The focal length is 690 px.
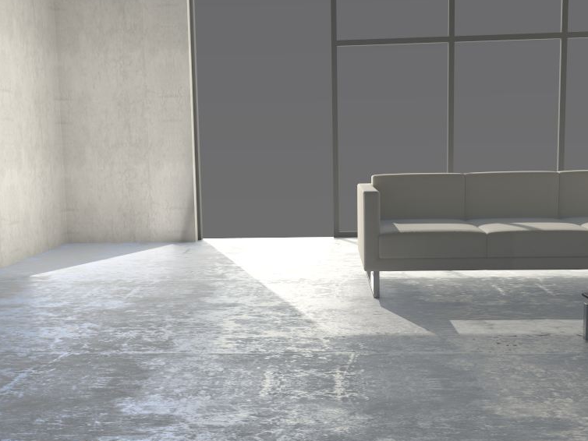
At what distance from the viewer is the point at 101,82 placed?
20.2ft

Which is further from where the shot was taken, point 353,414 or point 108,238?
point 108,238

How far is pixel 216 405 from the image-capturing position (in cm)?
228

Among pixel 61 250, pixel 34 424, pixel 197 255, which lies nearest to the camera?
pixel 34 424

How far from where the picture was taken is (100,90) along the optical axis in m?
6.15

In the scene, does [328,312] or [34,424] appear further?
[328,312]

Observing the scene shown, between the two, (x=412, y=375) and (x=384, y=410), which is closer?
(x=384, y=410)

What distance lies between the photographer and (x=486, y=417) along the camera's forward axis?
2154 mm

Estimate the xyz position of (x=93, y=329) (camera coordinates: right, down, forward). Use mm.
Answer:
(-951, 521, 3254)

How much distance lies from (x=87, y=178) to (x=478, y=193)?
3.58 meters

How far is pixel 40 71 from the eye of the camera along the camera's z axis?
5792 mm

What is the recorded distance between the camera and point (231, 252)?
560 centimetres

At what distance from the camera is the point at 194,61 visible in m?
6.20

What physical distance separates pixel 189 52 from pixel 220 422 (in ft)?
15.0

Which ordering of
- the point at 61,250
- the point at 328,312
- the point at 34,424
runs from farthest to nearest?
the point at 61,250 → the point at 328,312 → the point at 34,424

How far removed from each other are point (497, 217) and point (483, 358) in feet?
5.82

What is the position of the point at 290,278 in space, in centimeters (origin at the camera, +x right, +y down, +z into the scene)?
(-2, 37, 444)

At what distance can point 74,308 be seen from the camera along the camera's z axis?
3711mm

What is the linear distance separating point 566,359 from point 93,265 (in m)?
3.48

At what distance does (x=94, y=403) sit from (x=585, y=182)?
10.7 feet

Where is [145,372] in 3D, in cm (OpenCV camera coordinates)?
(-57, 58, 262)

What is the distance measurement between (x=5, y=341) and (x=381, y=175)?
7.86 ft

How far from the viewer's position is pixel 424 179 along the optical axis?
4.33 meters
